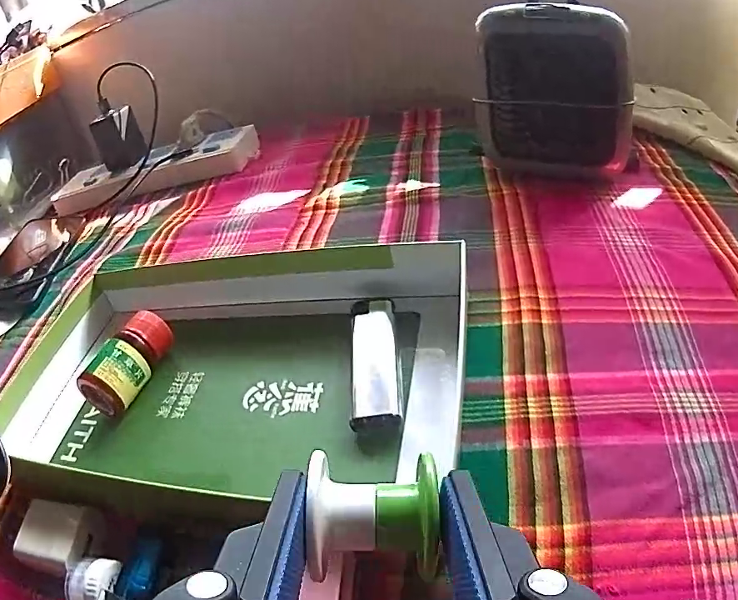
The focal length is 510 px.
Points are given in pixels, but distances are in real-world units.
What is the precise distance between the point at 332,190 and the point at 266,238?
0.072 meters

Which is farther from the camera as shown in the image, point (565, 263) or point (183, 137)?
point (183, 137)

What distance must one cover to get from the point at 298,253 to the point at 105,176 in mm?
386

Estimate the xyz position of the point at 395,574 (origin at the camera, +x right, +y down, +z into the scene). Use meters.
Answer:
(0.009, 0.097, 0.163)

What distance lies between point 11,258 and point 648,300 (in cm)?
52.4

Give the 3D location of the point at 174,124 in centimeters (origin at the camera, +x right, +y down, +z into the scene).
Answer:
(-26.5, -24.7, 64.3)

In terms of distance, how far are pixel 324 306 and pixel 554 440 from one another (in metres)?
0.147

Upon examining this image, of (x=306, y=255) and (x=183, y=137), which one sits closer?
(x=306, y=255)

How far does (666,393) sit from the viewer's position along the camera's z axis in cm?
20.0

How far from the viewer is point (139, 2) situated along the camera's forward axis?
1.821 feet

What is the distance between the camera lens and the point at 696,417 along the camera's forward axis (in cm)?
18.6

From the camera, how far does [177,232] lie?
1.307 ft

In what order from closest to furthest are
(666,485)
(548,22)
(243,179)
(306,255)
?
(666,485), (306,255), (548,22), (243,179)

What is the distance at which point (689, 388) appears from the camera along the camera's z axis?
20.0cm

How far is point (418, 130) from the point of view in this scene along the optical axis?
1.617 feet

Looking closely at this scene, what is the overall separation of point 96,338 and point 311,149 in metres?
0.289

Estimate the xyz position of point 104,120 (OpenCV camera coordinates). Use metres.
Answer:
(-0.287, -0.204, 0.486)

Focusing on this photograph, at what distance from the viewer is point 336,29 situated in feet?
1.745

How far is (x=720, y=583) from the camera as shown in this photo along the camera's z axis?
13.0 centimetres

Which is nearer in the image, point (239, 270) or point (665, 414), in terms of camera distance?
point (665, 414)

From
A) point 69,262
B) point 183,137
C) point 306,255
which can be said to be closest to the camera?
point 306,255

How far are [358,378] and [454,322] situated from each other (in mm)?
62

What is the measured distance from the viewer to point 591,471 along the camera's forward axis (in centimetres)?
18.1
